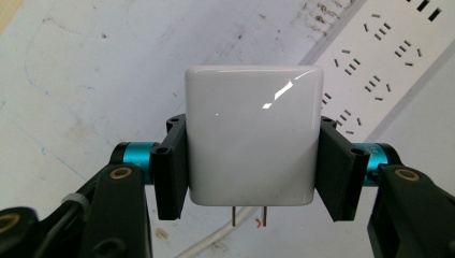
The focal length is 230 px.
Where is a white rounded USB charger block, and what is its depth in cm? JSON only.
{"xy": [253, 104], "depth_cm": 8.3}
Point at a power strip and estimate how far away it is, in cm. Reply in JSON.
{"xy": [397, 34], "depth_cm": 21.8}
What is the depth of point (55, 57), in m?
0.258
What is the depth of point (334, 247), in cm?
26.1
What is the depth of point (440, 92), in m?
0.248
